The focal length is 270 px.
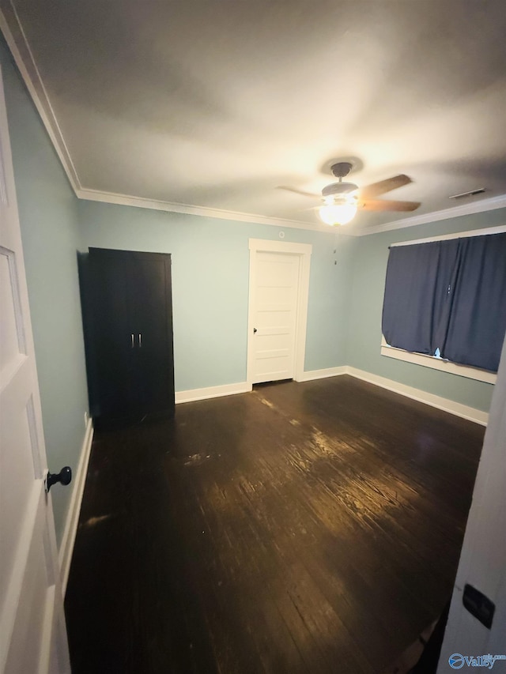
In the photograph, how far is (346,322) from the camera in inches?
188

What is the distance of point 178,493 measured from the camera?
2016 mm

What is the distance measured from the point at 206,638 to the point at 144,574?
455mm

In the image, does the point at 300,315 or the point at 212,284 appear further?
the point at 300,315

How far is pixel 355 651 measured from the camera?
116 cm

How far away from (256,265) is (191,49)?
106 inches

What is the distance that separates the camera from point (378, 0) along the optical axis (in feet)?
3.01

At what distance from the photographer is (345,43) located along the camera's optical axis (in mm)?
1085

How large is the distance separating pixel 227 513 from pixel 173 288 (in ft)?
8.16

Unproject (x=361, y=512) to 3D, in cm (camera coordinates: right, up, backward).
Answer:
(77, -124, -189)

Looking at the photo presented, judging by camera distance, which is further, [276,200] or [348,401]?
[348,401]

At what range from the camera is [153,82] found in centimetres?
131

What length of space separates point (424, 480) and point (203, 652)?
197 cm

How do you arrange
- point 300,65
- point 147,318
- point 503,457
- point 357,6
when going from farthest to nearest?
point 147,318
point 300,65
point 357,6
point 503,457

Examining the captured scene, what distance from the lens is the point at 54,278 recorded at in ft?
5.43

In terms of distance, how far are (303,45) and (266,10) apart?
0.21 metres

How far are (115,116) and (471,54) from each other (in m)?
1.79

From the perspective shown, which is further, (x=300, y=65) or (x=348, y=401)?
(x=348, y=401)

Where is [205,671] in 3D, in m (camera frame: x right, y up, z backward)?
(-0.19, -1.35, -1.08)

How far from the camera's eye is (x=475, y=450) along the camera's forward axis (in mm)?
2678

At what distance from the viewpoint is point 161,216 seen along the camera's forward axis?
318 centimetres

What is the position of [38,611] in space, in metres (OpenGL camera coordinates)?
(-0.55, -0.71, -0.69)

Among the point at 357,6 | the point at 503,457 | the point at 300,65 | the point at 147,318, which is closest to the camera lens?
the point at 503,457
